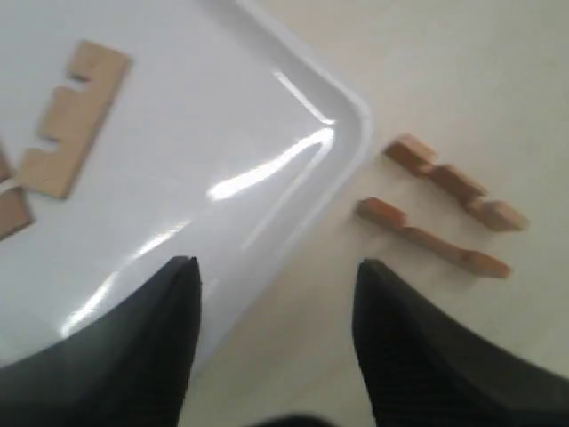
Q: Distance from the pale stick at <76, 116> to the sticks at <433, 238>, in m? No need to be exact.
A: Best guess: 0.19 m.
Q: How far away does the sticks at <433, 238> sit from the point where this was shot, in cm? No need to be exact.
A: Somewhere near 22 cm.
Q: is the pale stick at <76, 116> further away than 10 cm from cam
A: Yes.
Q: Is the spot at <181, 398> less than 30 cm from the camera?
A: Yes.
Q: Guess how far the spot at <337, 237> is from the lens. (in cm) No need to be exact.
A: It's 22 cm away.
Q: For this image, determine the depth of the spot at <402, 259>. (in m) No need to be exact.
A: The depth is 0.22 m.
